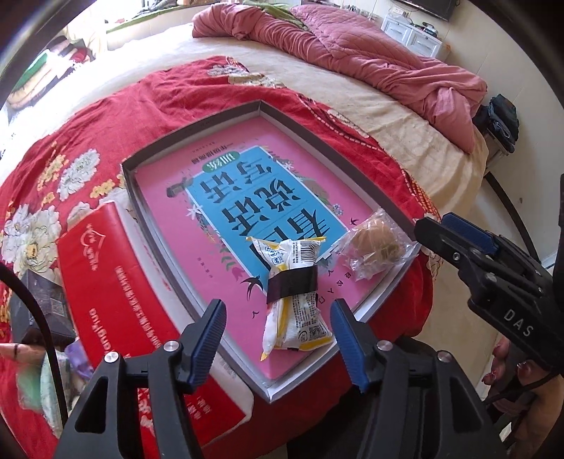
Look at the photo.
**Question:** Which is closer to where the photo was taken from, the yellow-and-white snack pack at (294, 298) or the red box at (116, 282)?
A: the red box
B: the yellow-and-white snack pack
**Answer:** A: the red box

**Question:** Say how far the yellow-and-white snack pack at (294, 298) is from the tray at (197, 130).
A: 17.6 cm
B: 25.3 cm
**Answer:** B: 25.3 cm

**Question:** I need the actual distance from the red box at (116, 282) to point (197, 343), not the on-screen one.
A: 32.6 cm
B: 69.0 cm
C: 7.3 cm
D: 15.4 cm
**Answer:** C: 7.3 cm

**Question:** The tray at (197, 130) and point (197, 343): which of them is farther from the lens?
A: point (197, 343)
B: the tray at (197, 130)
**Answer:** B: the tray at (197, 130)

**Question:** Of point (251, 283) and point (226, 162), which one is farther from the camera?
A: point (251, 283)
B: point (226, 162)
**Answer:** B: point (226, 162)

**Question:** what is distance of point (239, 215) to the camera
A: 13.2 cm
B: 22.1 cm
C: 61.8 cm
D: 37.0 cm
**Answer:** B: 22.1 cm

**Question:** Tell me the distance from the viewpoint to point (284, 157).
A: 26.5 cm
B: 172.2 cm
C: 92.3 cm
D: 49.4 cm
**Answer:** A: 26.5 cm

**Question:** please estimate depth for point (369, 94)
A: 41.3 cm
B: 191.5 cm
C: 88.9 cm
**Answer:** A: 41.3 cm

